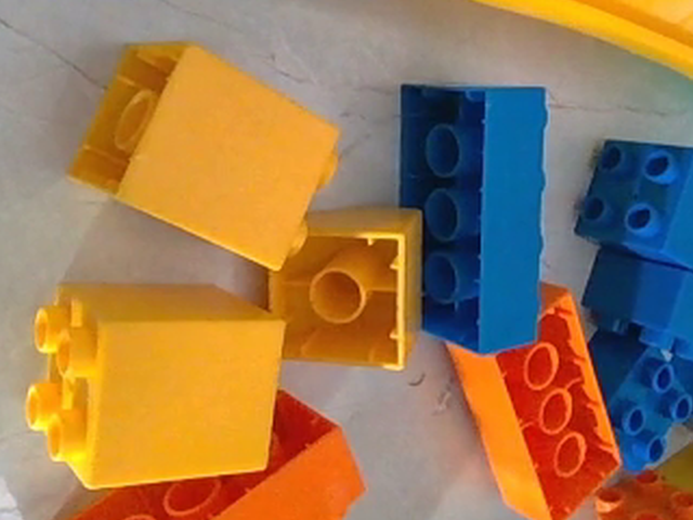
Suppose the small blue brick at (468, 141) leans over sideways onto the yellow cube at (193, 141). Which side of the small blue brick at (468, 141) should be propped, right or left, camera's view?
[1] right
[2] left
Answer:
[2]
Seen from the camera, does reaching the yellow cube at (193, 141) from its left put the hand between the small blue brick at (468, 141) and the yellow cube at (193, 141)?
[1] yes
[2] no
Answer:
[2]
